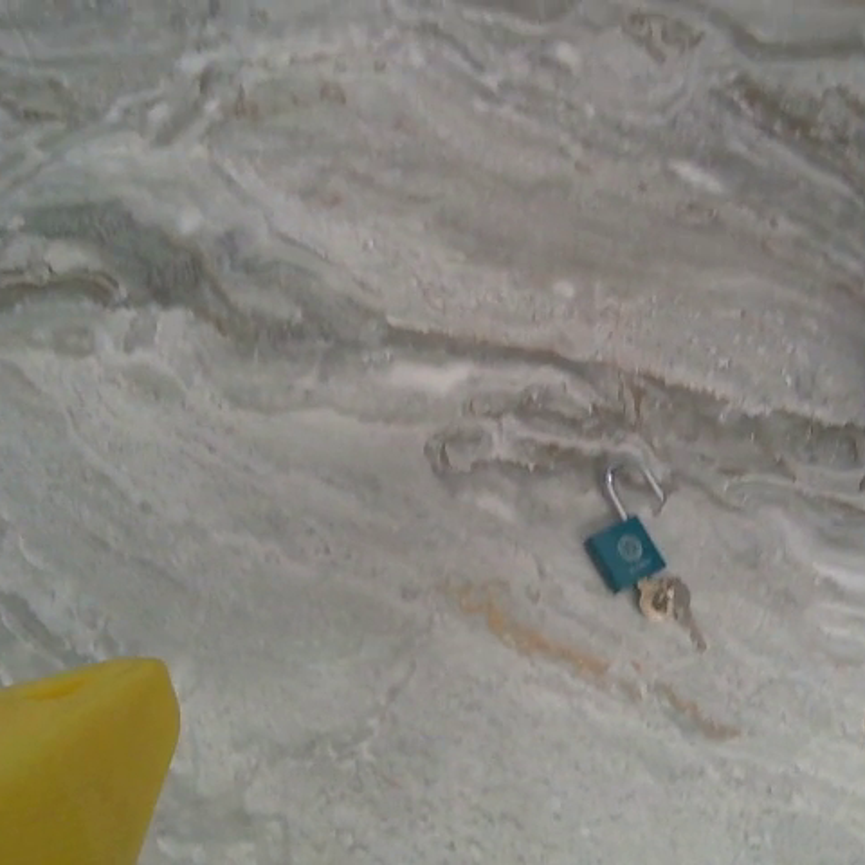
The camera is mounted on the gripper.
Q: How far is the fingertip position from the silver shackle near (633, 483)?
A: approximately 209 millimetres
Q: How far does the TCP still need to travel forward to reach the level of the small brass key near (665, 600)?
A: approximately 151 millimetres
Q: Compute the lateral displacement of the small brass key near (665, 600) from the center of the fingertips.
A: right by 61 millimetres
